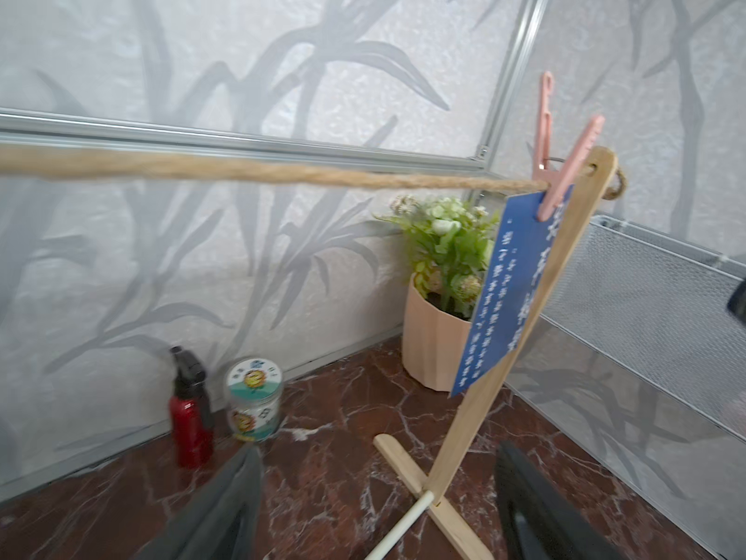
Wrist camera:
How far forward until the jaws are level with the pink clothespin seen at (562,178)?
129 mm

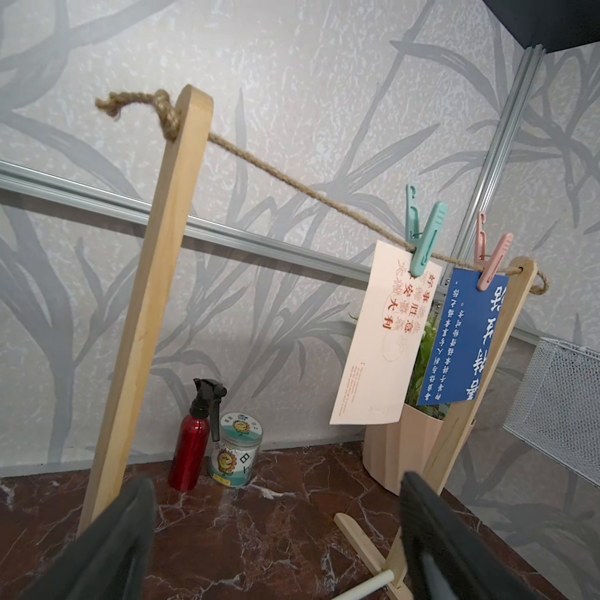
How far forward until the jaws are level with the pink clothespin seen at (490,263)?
260 mm

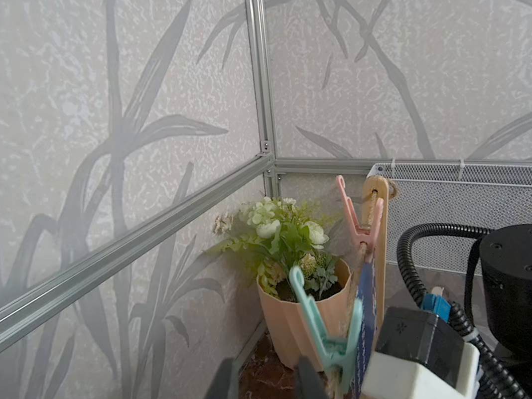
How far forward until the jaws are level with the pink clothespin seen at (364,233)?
192 mm

